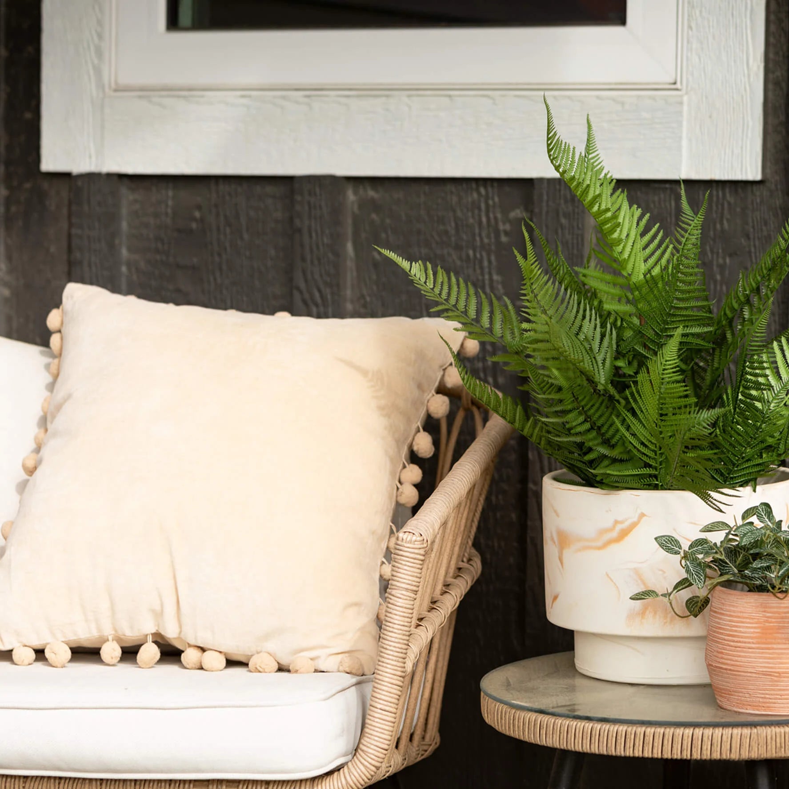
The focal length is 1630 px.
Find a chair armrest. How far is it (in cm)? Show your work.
Location: (425, 616)
Edges: (371, 781), (494, 416)
Size in the image = sqrt((494 - 371)**2 + (781 - 416)**2) = 385 px
Actual size ~ 38.3 cm
Depth = focal length * actual size / size in the image = 1630 * 38.3 / 385 = 162.2 cm
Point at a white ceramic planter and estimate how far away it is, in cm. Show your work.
Location: (634, 563)
Edges: (575, 665), (779, 469)
Size in the image = sqrt((779 - 575)**2 + (665 - 469)**2) = 283 px
Actual size ~ 26.8 cm
Depth = focal length * actual size / size in the image = 1630 * 26.8 / 283 = 154.4 cm
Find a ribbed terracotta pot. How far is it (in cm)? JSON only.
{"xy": [777, 656], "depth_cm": 144.2}
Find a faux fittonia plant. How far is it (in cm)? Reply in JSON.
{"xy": [770, 563], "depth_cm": 144.8}
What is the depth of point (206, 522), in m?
1.612
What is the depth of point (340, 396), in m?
1.689
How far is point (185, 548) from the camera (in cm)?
160.5
